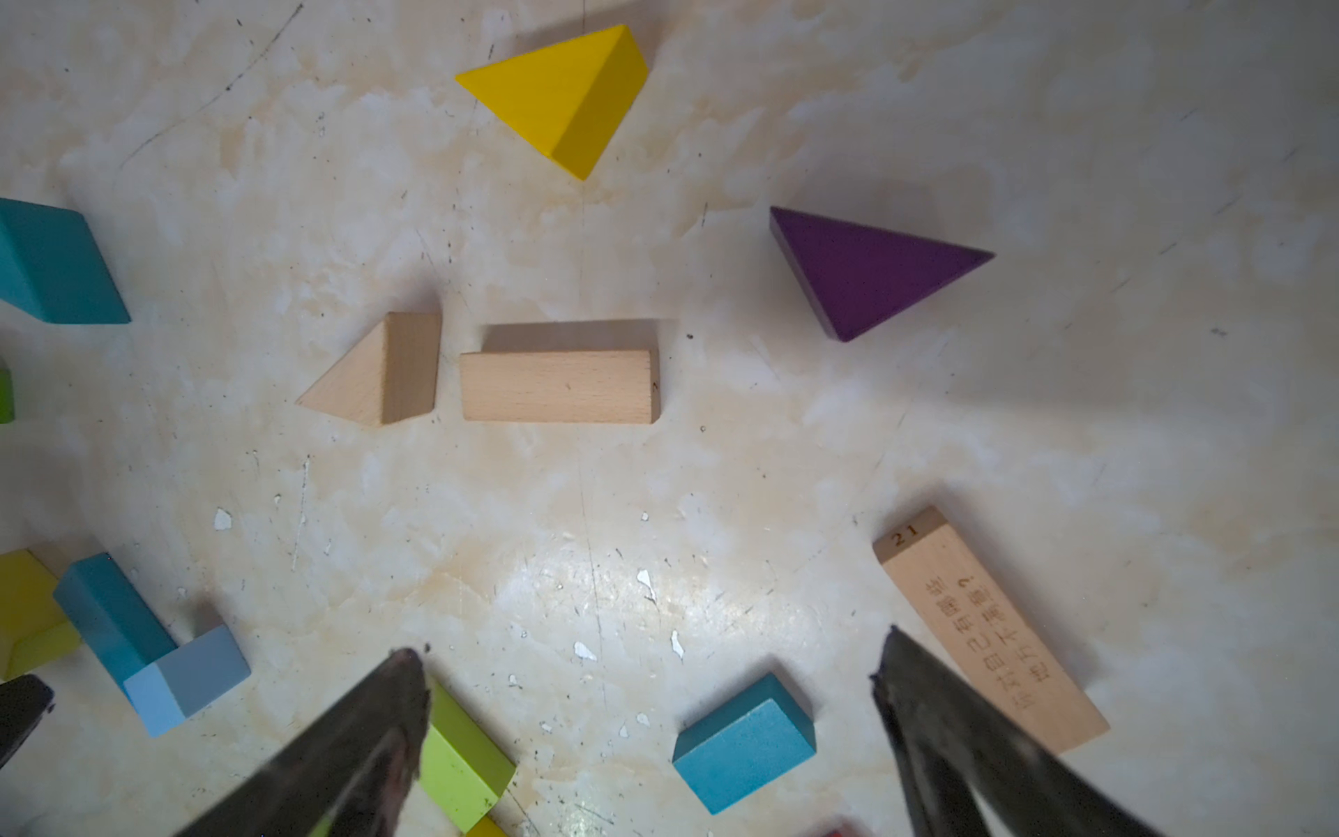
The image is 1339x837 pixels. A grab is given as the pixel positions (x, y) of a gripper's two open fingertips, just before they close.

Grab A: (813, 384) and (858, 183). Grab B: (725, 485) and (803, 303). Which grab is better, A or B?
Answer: A

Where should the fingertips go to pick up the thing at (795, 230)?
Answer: [[826, 375], [875, 202]]

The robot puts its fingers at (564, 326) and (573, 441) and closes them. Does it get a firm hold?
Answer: Yes

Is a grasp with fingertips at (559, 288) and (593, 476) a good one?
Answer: Yes

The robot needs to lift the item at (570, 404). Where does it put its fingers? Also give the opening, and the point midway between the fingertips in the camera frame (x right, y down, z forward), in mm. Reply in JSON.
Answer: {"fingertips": [[563, 319], [569, 446]], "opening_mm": 46, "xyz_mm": [-34, -8, 180]}

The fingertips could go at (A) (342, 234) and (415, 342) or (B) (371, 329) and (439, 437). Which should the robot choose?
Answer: B

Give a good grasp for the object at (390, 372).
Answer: [[393, 280], [413, 460]]

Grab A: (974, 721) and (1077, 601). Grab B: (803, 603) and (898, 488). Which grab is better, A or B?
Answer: A

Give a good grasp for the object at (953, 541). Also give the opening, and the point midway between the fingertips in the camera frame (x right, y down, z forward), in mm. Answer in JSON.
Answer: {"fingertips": [[917, 662], [1047, 585]], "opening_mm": 47, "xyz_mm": [108, 69, 156]}

